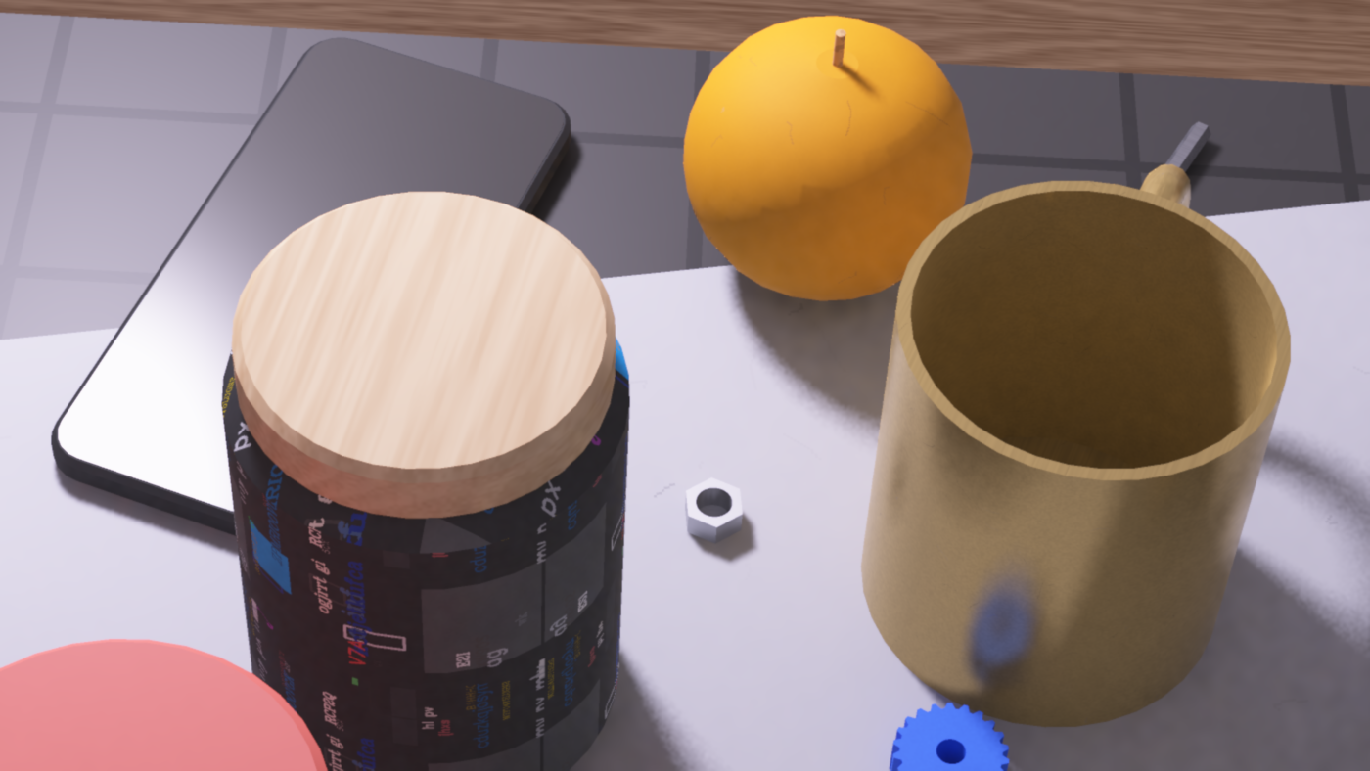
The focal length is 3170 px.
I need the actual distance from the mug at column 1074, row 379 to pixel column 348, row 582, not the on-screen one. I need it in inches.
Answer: ~8.1 in.
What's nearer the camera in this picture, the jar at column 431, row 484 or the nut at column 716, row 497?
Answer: The jar.
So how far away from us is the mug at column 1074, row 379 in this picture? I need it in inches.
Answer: ~29.6 in.
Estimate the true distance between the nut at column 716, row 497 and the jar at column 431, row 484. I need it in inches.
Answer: ~6.3 in.
